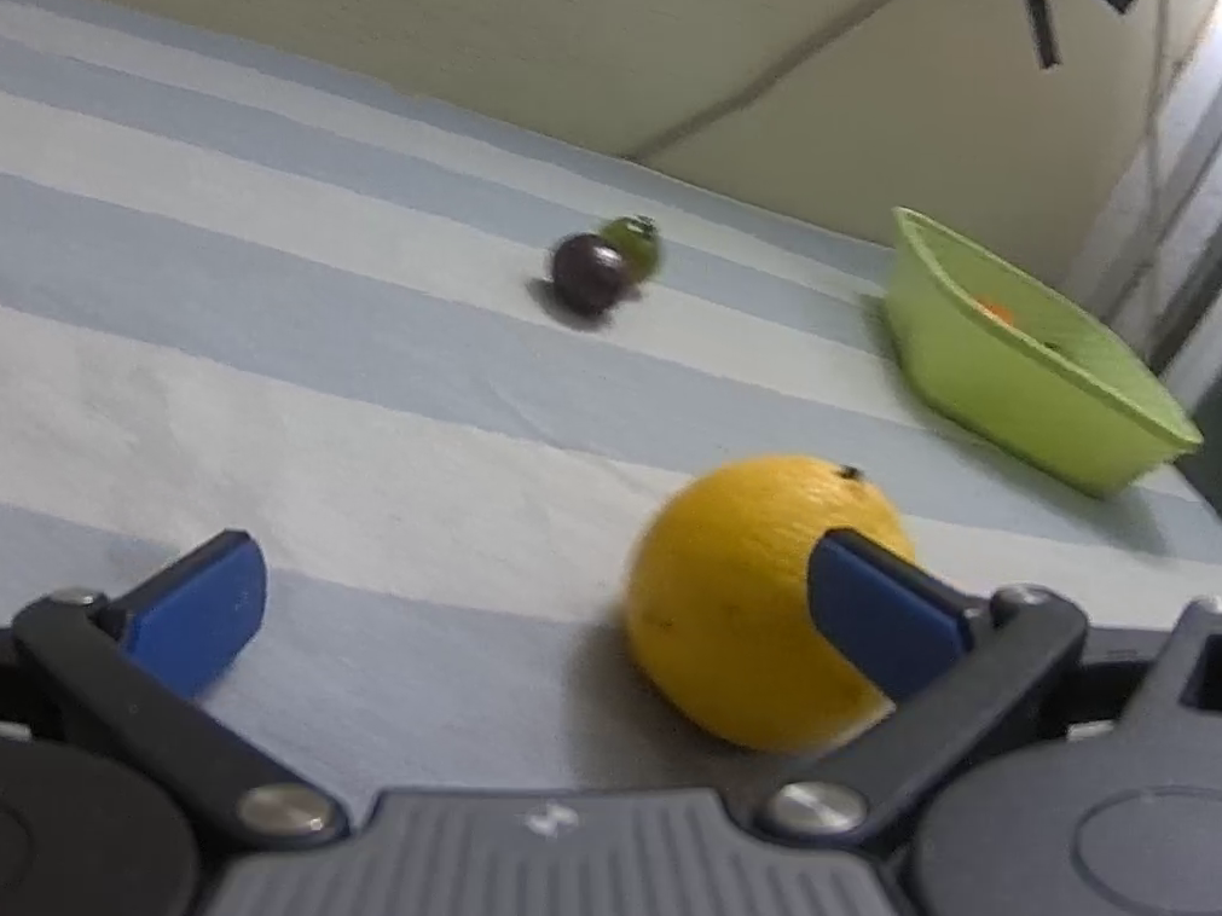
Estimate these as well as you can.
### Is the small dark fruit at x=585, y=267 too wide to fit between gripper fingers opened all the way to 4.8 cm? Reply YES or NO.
NO

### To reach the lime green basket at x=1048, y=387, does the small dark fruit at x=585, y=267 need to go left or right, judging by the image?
right

